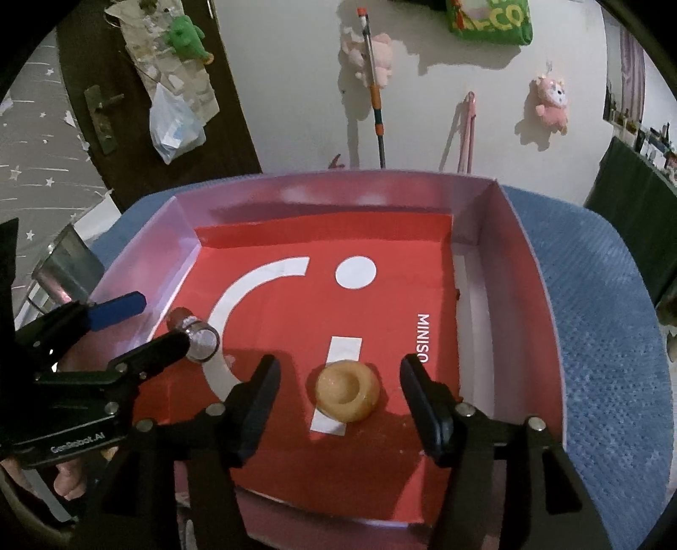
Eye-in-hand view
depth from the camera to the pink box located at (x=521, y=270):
11.6 cm
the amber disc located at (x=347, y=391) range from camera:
13.1 cm
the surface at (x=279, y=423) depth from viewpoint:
14.2 cm
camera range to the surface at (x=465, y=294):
17.2 cm
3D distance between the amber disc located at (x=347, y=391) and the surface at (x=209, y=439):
8.3 cm
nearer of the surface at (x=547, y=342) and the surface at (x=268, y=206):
the surface at (x=547, y=342)
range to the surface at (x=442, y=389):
8.8 cm
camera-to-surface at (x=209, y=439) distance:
6.2 cm
